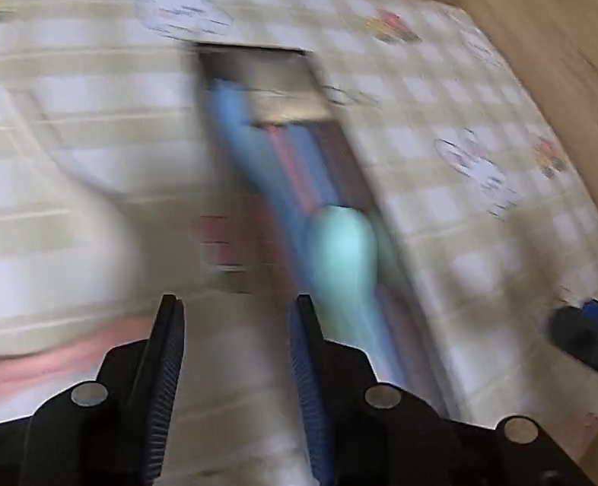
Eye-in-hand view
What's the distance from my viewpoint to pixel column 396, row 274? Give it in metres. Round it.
approximately 0.27 metres
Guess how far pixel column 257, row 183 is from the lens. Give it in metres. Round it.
approximately 0.27 metres
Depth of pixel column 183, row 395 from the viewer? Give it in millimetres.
approximately 220 millimetres
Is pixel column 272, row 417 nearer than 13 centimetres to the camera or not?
no
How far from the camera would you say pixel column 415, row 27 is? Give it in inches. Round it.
approximately 20 inches
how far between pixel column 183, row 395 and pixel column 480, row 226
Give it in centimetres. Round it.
approximately 28 centimetres
